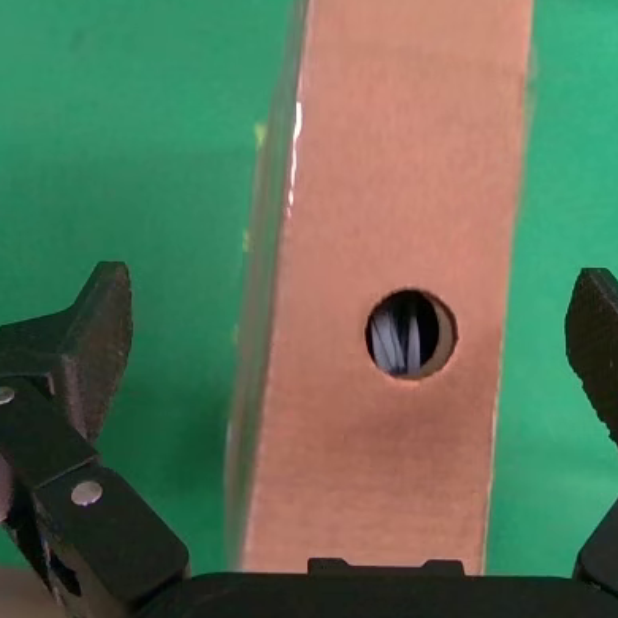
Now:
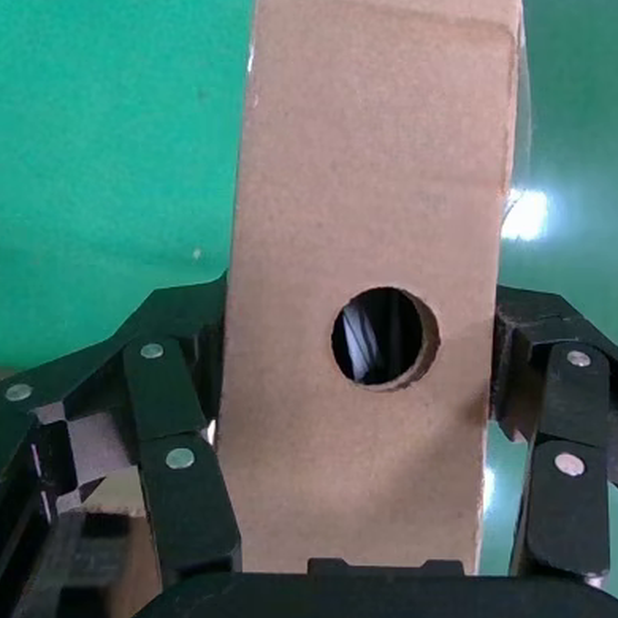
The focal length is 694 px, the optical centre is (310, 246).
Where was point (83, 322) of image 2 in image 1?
[547, 565]
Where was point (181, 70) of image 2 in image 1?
out of view
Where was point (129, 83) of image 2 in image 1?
[601, 212]
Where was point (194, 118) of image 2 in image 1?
out of view
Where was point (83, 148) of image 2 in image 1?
[542, 309]
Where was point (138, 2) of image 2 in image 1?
[609, 98]
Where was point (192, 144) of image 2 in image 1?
out of view
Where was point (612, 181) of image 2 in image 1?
out of view
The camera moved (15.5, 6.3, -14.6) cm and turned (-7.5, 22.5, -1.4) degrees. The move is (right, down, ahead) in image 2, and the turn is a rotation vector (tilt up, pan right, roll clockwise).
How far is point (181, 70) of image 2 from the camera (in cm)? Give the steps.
Match in image 1: out of view, so can't triangulate
Estimated depth ≈ 58.8 cm
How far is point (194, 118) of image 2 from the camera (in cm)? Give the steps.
Match in image 1: out of view, so can't triangulate
Estimated depth ≈ 59.6 cm
